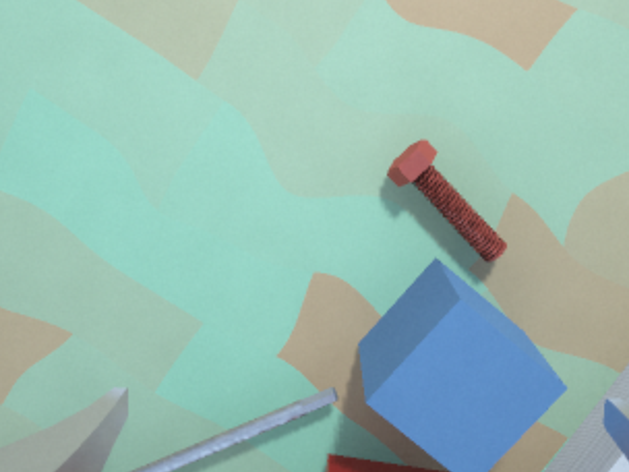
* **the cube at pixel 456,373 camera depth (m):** 0.161
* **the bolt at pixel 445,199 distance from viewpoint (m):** 0.176
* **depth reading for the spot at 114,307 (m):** 0.195
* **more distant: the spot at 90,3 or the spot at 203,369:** spot at 203,369
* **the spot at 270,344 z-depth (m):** 0.197
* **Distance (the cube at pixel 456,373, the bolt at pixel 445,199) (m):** 0.045
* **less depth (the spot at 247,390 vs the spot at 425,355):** spot at 425,355
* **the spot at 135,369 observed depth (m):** 0.200
